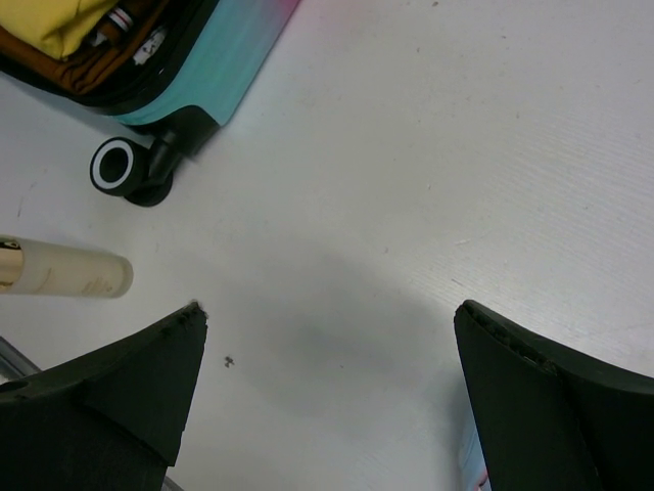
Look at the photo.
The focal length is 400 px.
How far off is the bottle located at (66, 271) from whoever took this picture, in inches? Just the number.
12.4
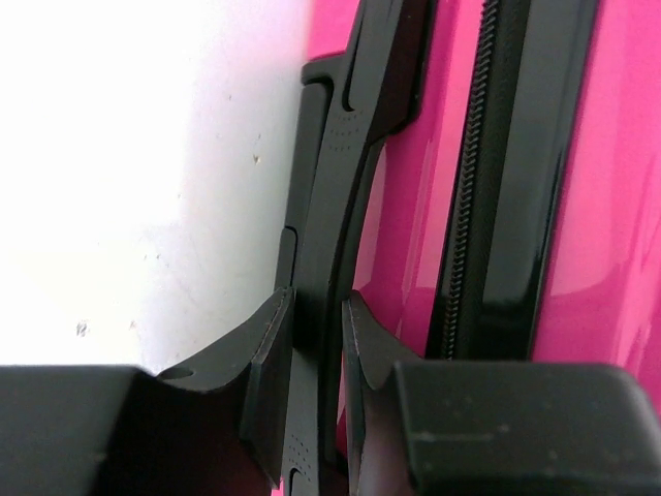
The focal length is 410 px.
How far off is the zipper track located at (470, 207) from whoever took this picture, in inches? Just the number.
4.8
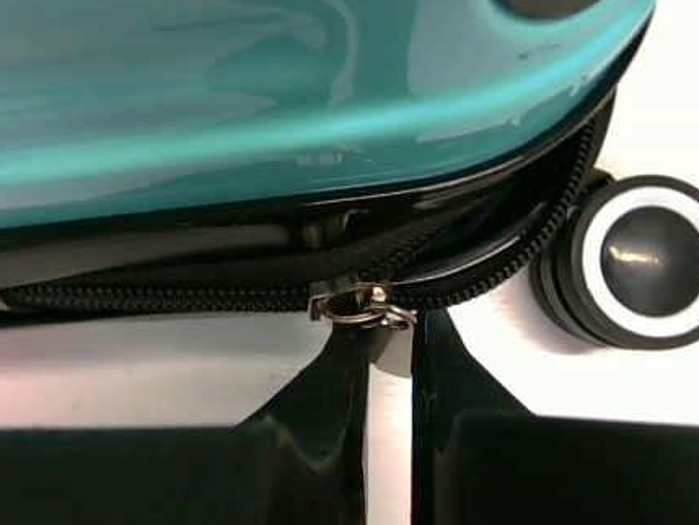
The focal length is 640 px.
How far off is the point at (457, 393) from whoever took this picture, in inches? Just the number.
3.6
